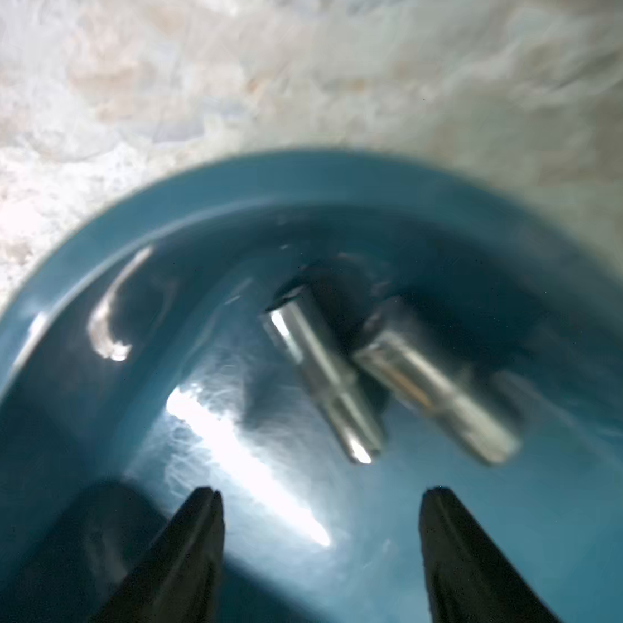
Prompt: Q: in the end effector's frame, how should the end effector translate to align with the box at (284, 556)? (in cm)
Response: left 1.3 centimeters, down 4.6 centimeters

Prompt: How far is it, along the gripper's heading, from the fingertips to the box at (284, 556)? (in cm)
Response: approximately 1.4 centimeters

